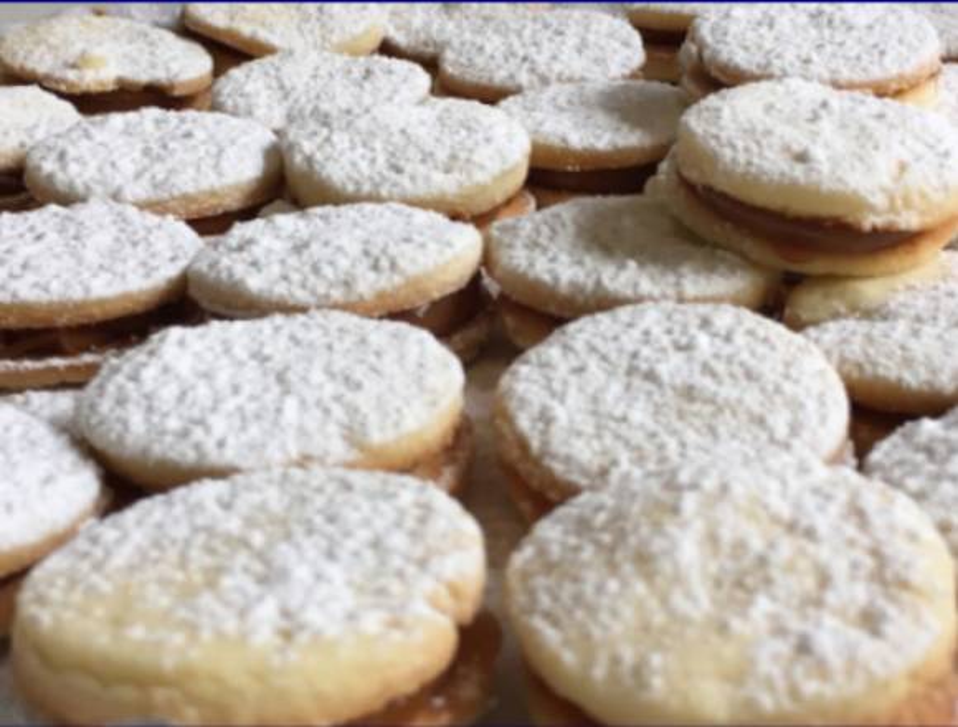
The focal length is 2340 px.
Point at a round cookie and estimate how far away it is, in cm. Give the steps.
Position in the image: (275, 400)
Endpoints: (80, 413), (463, 384)
Apparent size = √((463 - 80)² + (413 - 384)²) = 384 px
Real size ≈ 5.2 cm
Depth = focal length × real size / apparent size = 2340 × 5.2 / 384 = 31.7 cm
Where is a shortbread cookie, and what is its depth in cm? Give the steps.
Position in the image: (661, 397)
Endpoints: (496, 413), (836, 377)
Apparent size = √((836 - 496)² + (413 - 377)²) = 342 px
Real size ≈ 4.6 cm
Depth = focal length × real size / apparent size = 2340 × 4.6 / 342 = 31.5 cm
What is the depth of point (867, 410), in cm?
33.3
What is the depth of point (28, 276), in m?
0.348
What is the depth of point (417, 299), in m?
0.345
